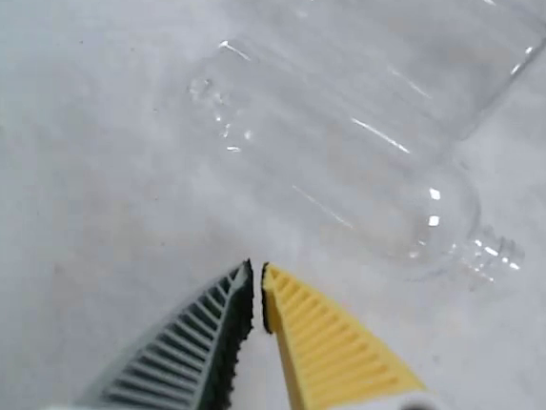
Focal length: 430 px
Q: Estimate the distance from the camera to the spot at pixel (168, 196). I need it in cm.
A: 16.5 cm.
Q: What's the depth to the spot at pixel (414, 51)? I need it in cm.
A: Maybe 16.3 cm.
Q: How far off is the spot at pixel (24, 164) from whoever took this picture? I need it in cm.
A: 17.6 cm, roughly.
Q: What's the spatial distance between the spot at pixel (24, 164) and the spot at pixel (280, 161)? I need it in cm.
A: Looks like 10.4 cm.
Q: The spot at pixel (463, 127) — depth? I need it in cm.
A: 15.5 cm from the camera.
